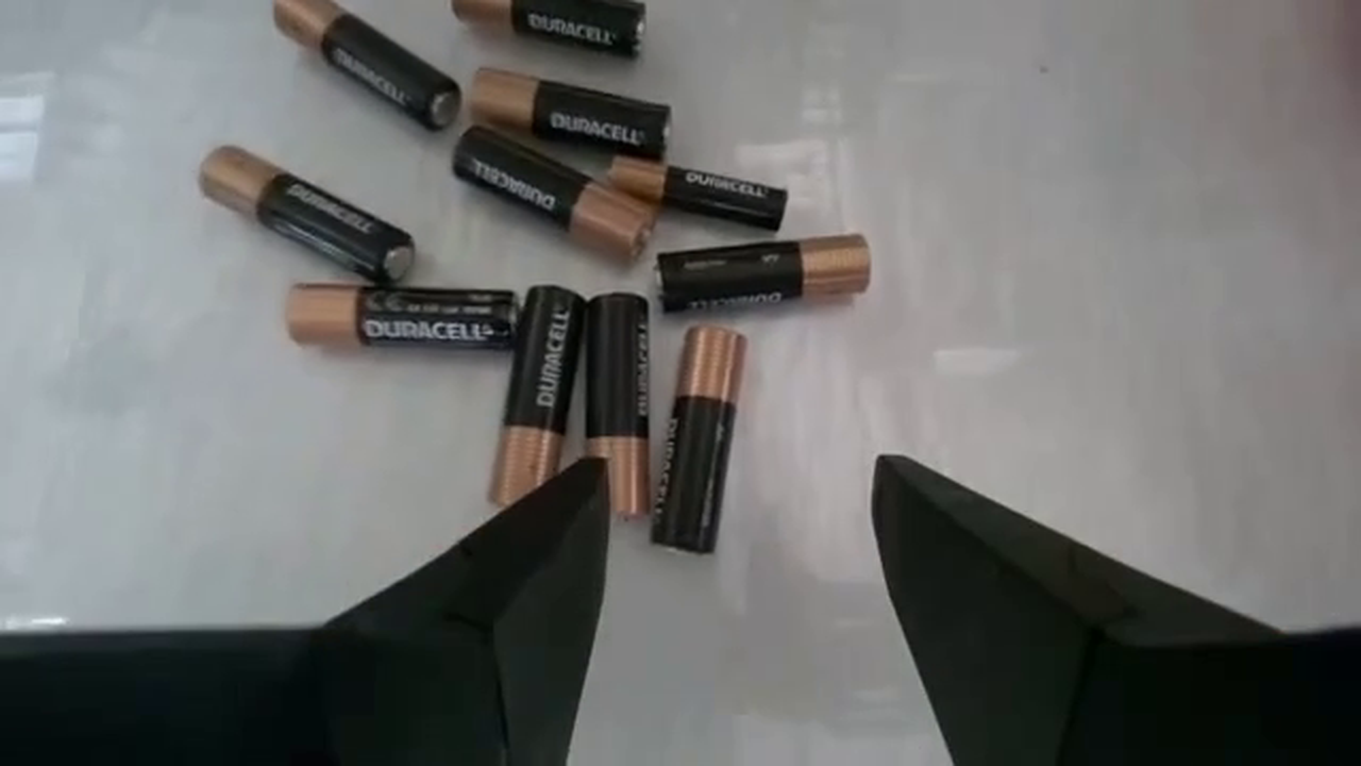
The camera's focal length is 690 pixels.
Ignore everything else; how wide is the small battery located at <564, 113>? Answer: Measured across, the small battery located at <564, 113> comes to 0.5 inches.
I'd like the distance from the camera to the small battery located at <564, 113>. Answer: From the lens, the small battery located at <564, 113> is about 6.5 inches away.
